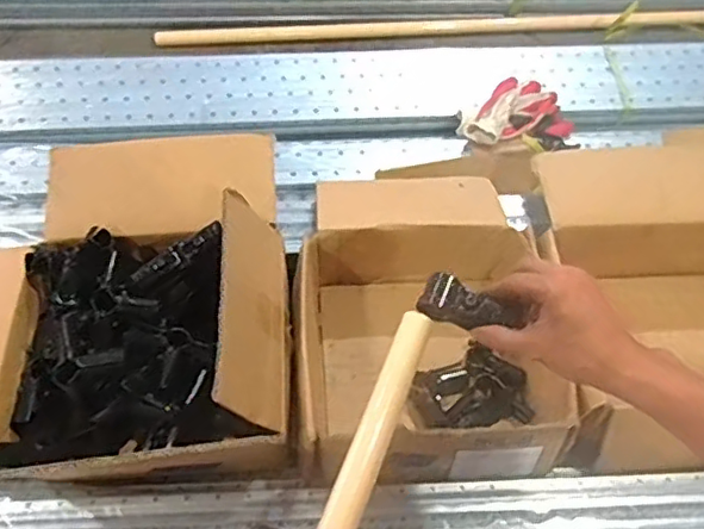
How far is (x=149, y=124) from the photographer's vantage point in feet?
3.846

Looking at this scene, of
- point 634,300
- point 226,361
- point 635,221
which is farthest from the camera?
point 634,300

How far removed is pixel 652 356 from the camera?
51.9cm

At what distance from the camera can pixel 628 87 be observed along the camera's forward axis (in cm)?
126.0

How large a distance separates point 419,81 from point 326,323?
0.503 m

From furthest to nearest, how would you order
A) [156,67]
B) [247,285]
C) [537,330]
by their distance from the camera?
[156,67], [247,285], [537,330]

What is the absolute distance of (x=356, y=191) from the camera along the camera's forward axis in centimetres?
102.1

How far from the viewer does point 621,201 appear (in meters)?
0.987

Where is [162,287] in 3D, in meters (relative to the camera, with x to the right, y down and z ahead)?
(-0.241, 0.029, 0.877)

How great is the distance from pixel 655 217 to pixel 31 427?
2.819 ft

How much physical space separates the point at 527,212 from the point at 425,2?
1.989ft

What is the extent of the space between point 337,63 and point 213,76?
22.6 centimetres

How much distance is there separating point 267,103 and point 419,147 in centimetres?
27.8

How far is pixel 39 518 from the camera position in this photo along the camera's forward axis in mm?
782

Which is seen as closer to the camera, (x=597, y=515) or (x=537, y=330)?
(x=537, y=330)

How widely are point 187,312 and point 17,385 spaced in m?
0.214

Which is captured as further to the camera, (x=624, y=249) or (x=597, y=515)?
(x=624, y=249)

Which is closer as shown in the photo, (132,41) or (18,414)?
(18,414)

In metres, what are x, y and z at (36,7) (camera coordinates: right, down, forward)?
(-0.632, -0.514, 1.368)

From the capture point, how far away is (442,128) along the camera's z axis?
1209 mm

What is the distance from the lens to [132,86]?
121.4 centimetres

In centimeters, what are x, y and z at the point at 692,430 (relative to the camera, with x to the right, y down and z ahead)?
(23.8, 11.6, 48.4)

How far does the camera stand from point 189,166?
925 millimetres
